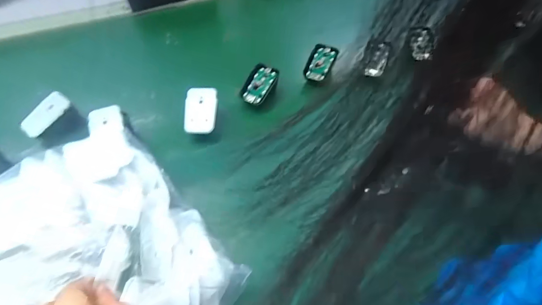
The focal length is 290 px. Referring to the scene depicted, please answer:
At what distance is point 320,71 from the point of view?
0.480 meters

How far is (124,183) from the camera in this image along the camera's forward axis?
1.037 feet

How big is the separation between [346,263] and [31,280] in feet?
1.036

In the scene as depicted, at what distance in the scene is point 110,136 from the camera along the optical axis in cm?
36.6

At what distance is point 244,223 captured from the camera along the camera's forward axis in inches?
14.40

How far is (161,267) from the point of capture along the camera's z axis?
0.295m

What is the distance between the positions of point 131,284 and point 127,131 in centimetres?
18.9

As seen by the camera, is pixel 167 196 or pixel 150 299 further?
pixel 167 196

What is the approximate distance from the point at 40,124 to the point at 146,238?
0.247 meters

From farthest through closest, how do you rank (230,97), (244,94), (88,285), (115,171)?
(230,97), (244,94), (115,171), (88,285)

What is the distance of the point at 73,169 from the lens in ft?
1.050

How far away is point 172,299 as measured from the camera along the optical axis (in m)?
0.277

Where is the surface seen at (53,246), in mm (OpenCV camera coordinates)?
(-212, 92, 281)

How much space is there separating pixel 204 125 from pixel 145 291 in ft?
0.707

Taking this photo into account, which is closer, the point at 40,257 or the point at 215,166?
the point at 40,257

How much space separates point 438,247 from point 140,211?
340mm

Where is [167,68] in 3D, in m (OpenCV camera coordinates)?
(-0.220, -0.178, 0.611)

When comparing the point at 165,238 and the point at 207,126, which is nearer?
the point at 165,238

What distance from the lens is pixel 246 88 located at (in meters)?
0.465

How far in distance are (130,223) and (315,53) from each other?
0.372 m

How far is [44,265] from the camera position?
272mm

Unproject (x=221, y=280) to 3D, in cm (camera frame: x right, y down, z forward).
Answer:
(-4.9, 12.5, 28.2)

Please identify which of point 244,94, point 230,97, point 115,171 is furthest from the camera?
point 230,97
